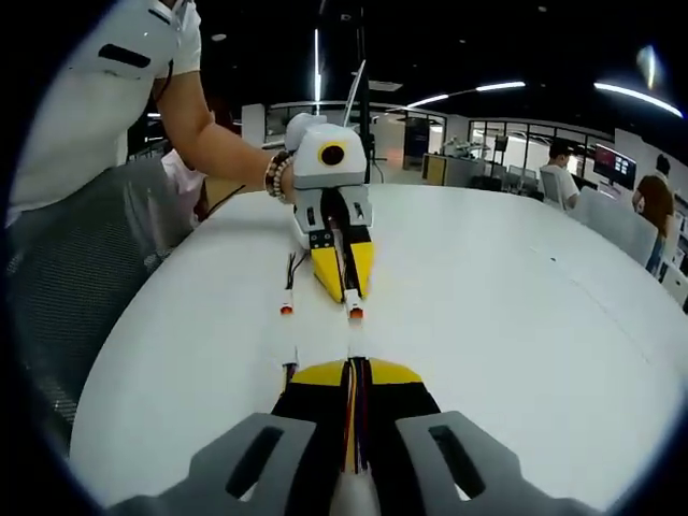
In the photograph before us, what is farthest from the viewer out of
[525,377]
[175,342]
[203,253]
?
[203,253]

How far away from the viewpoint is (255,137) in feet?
16.384

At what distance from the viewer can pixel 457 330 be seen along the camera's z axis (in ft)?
0.511

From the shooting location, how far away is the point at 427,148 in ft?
17.218

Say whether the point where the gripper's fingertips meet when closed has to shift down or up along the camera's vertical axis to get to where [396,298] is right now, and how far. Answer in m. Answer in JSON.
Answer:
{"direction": "up", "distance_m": 0.024}

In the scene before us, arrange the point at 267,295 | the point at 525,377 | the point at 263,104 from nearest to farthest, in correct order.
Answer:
the point at 525,377
the point at 267,295
the point at 263,104

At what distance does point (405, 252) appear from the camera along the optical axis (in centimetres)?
26.8

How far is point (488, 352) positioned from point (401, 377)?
0.304 feet

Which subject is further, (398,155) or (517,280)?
(398,155)

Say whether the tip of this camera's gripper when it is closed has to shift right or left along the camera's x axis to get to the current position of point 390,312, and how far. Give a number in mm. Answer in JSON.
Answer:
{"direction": "right", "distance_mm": 20}

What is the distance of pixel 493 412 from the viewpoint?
0.305 feet

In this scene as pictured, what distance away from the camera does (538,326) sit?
0.148 meters

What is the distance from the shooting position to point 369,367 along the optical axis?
10.3 centimetres

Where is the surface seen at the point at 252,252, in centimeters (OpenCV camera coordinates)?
(-12.5, -1.3, 26.8)

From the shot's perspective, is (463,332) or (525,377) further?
(463,332)

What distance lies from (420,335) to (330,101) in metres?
6.519

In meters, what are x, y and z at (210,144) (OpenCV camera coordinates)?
(-0.222, -0.185, 0.272)

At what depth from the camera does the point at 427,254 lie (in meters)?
0.264

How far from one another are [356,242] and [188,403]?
0.184 m

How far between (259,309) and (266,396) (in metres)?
0.083

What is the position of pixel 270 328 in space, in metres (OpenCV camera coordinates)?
(-0.061, 0.050, 0.159)

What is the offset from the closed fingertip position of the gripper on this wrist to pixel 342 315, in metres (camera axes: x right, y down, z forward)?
(-0.018, -0.014, 0.047)

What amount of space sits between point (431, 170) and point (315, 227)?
5.019m

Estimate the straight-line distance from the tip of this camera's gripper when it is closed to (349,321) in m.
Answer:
0.043

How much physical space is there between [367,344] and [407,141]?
6154 mm

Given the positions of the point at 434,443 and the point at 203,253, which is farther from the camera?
the point at 203,253

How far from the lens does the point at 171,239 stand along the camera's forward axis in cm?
28.8
